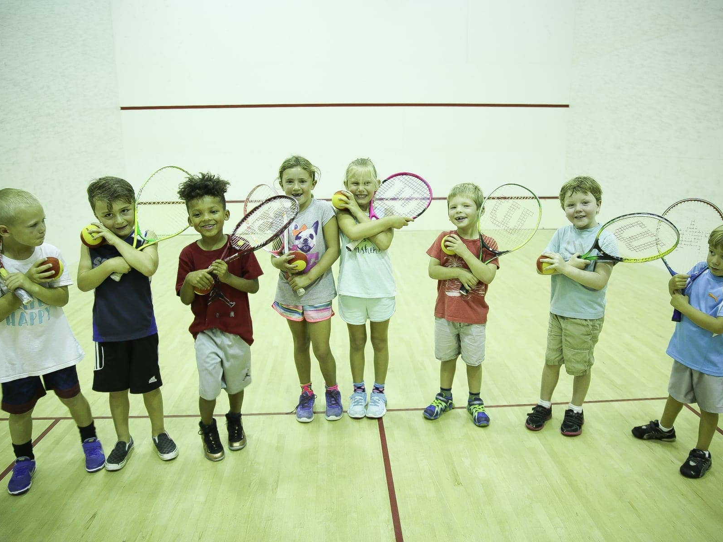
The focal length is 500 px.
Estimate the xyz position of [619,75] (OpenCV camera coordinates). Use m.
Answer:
(2.45, -1.86, 4.73)

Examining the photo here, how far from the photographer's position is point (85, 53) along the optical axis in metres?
4.75

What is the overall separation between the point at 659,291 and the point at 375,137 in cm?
327

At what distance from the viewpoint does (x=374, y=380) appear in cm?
219

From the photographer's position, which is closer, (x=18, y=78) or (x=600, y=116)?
(x=18, y=78)

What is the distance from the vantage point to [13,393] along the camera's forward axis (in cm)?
158

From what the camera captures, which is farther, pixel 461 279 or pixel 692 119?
pixel 692 119

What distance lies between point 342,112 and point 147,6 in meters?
2.28

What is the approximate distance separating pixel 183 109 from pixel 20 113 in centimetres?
190

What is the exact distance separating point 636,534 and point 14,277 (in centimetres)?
193

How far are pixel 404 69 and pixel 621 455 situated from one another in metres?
4.74

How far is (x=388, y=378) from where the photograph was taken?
2377mm

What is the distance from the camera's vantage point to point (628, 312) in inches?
128

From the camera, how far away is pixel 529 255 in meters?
4.87

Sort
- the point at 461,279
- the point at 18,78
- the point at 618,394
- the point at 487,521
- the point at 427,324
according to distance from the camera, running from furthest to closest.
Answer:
the point at 18,78
the point at 427,324
the point at 618,394
the point at 461,279
the point at 487,521

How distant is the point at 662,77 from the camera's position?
4129 mm

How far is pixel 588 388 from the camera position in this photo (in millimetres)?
1974

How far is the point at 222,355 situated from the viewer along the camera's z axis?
1.67m

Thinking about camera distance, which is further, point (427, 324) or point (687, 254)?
point (687, 254)

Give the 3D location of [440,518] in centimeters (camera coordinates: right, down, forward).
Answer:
(24, 74, 149)

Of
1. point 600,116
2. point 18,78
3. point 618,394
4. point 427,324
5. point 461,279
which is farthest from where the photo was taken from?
point 600,116

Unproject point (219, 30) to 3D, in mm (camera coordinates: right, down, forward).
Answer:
(-1510, -2570, 5375)

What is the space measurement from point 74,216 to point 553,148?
199 inches
